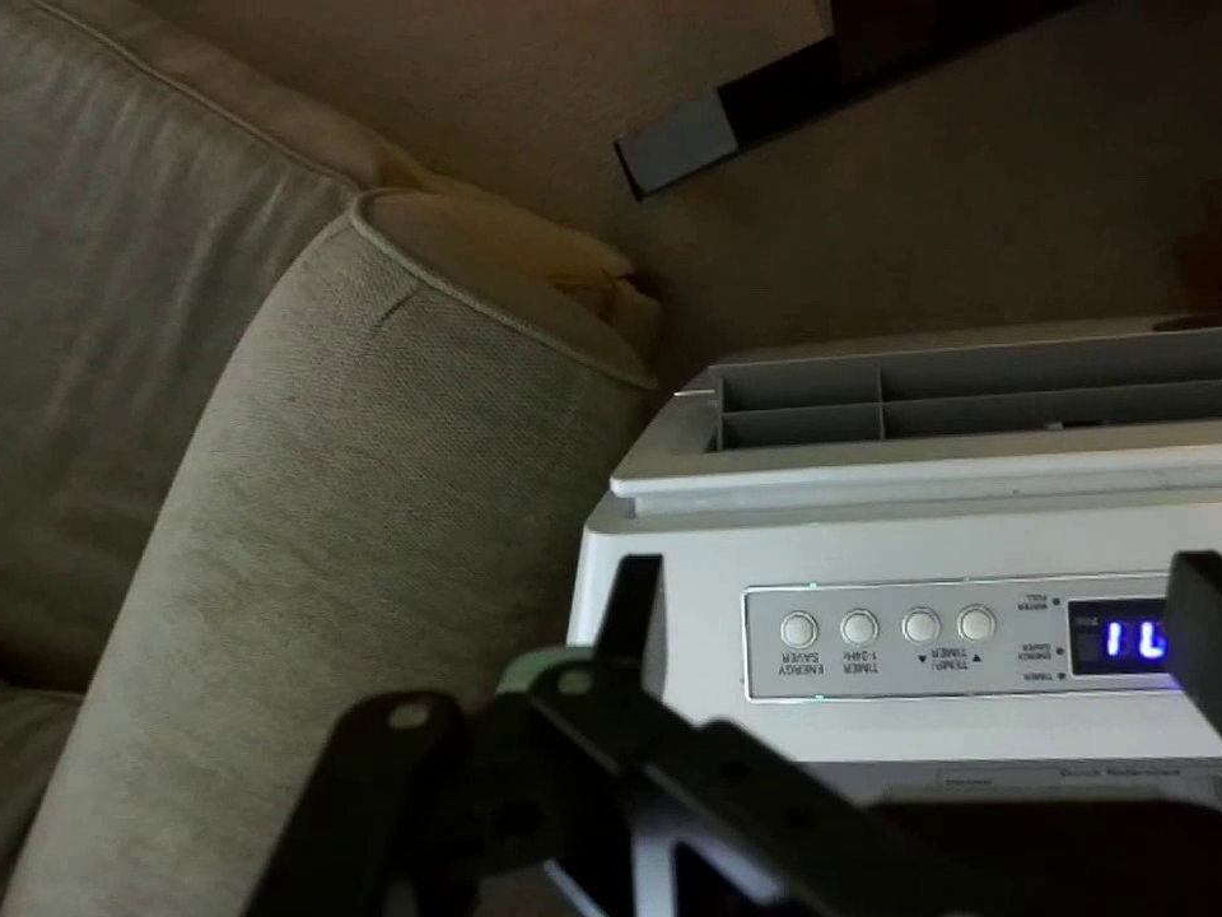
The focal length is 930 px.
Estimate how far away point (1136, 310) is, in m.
1.105
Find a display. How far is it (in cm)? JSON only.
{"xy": [1115, 625], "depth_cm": 38.0}
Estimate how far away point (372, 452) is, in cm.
54.9
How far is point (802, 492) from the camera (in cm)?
41.3
